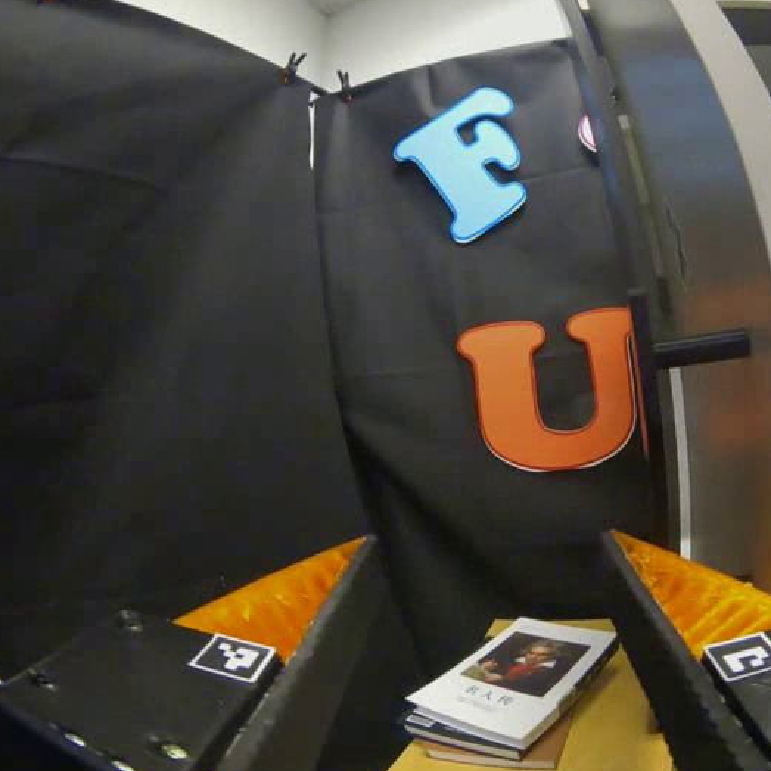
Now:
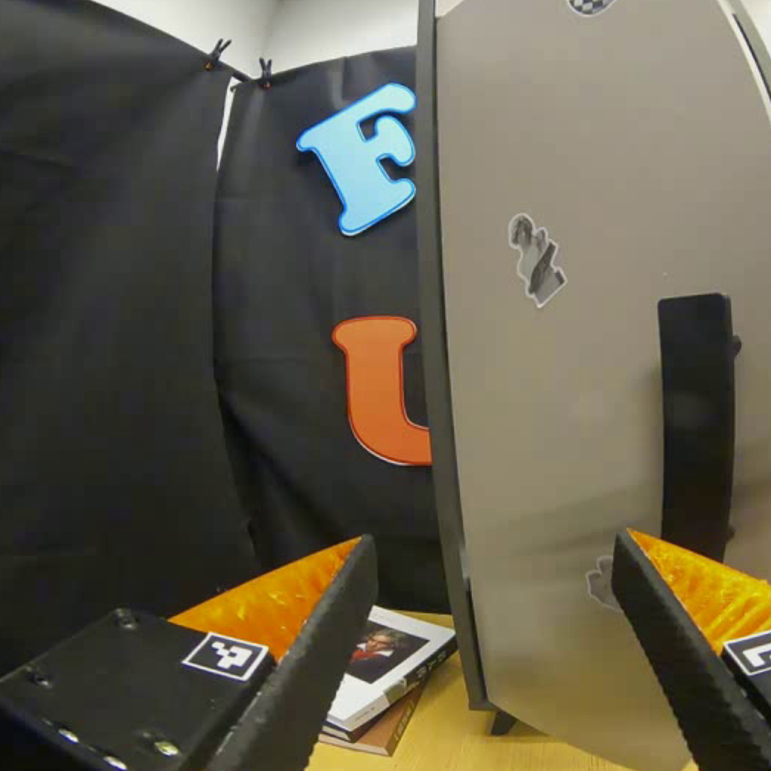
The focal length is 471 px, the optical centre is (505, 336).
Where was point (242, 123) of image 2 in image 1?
[329, 136]
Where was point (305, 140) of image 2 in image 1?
[402, 149]
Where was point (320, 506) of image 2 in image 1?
[451, 522]
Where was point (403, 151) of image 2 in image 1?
[507, 154]
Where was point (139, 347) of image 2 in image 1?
[252, 369]
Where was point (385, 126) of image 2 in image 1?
[485, 130]
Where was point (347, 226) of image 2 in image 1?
[459, 234]
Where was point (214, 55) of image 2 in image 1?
[290, 68]
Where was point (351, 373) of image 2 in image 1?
[480, 383]
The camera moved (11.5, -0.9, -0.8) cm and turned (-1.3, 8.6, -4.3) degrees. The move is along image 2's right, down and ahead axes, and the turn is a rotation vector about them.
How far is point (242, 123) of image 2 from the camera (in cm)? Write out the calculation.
Same point in image 1: (329, 136)
Lens distortion: too large to triangulate
Depth by eye ≈ 86.9 cm
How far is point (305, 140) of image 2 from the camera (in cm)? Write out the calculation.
Same point in image 1: (402, 149)
Lens distortion: too large to triangulate
Depth by eye ≈ 88.8 cm
